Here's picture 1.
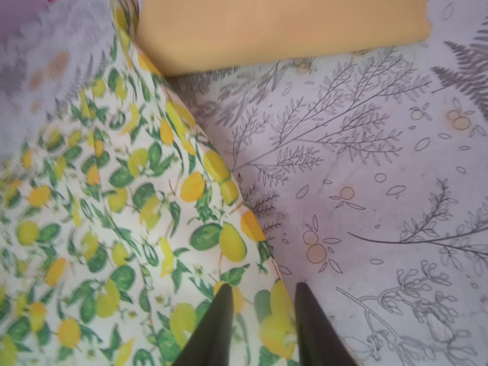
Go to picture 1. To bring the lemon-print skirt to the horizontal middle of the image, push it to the right.
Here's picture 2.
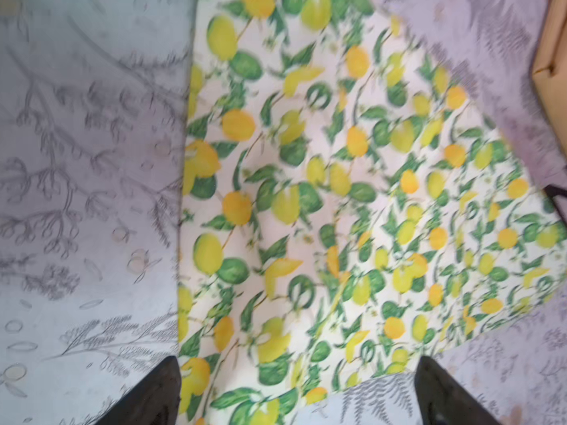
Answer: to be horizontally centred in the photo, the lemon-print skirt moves left.
